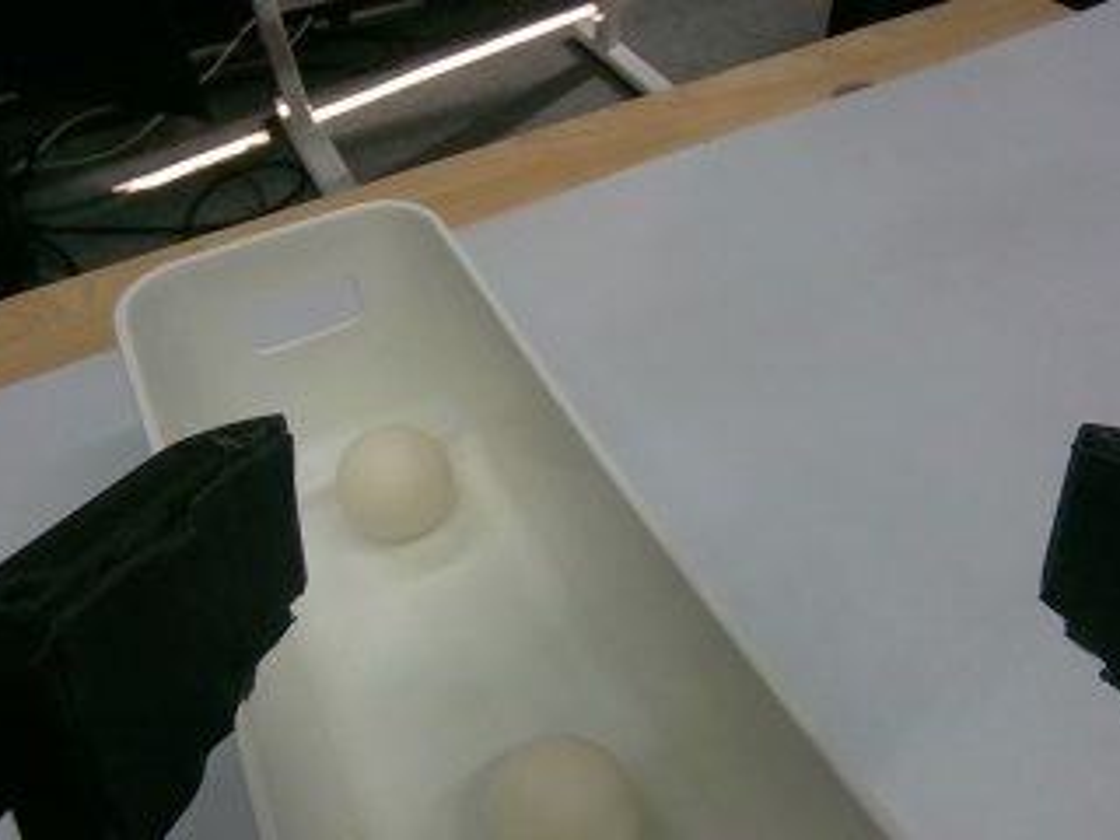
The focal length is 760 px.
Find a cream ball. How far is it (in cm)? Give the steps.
Position in the image: (393, 481)
Opposite edges: (337, 483), (453, 483)
Span in pixels = 453 − 337 = 116 px
True span ≈ 3.8 cm
Distance = focal length × true span ÷ span in pixels = 760 × 3.8 ÷ 116 = 24.9 cm
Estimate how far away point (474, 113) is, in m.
1.727
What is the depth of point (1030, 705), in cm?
23.8
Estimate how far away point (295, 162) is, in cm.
160.9
